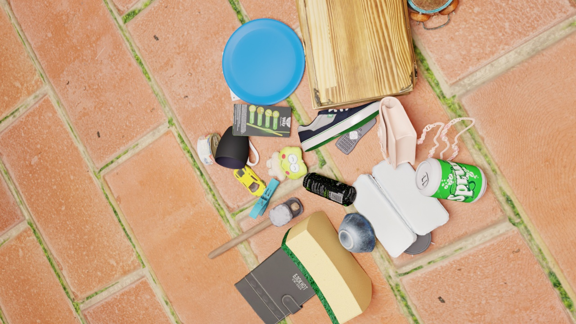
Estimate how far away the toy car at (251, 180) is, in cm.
114.0
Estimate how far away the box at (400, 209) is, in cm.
99.0
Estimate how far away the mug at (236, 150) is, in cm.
111.4
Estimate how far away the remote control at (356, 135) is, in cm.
105.0
